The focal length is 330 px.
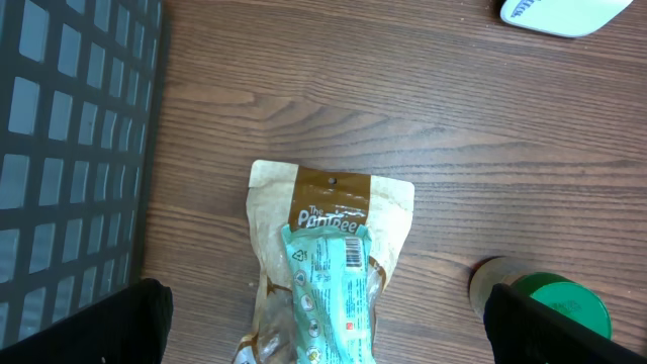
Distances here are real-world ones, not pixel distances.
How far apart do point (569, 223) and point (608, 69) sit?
15.3 cm

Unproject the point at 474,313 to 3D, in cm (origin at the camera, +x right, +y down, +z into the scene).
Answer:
(14.3, 12.5, 31.1)

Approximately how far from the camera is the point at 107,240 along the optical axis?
0.235 meters

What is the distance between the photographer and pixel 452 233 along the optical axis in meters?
0.312

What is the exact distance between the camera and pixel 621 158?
1.017 feet

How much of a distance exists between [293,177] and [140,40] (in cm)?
16.1

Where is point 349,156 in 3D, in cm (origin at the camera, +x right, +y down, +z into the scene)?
(2.4, -2.5, 31.5)

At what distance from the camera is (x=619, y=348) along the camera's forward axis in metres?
0.061

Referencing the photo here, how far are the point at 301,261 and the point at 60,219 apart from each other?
0.510ft

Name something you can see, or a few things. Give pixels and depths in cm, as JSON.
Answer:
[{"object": "pouch", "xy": [334, 202], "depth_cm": 29.2}]

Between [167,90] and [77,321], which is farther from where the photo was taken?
[167,90]

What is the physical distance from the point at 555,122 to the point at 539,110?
1.9 cm

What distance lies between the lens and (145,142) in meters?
0.275

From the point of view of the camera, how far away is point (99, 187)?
0.218 meters

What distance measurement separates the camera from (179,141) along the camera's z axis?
1.045 feet

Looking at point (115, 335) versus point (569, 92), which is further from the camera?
point (569, 92)

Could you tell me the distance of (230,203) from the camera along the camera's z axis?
0.317 meters

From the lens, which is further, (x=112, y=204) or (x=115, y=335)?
(x=112, y=204)
